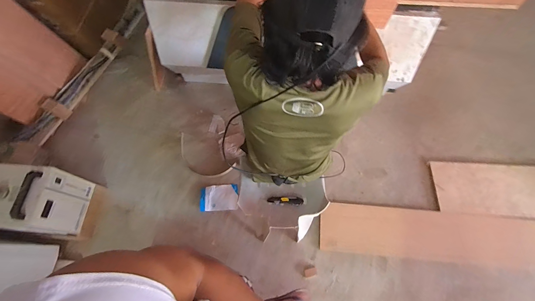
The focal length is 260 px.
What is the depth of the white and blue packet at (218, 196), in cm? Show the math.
Opposite edges: (200, 198), (238, 196)
Physical size across the view ~ 23.0 cm
Size in pixels = sqrt((238 - 200)**2 + (198 - 196)**2) = 38 px
Depth = focal length * physical size / size in pixels = 260 * 23.0 / 38 = 157.4 cm
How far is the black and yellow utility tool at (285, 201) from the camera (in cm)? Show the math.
Opposite edges: (266, 200), (304, 201)
Physical size across the view ~ 16.4 cm
Size in pixels = sqrt((304 - 266)**2 + (201 - 200)**2) = 38 px
Depth = focal length * physical size / size in pixels = 260 * 16.4 / 38 = 112.2 cm
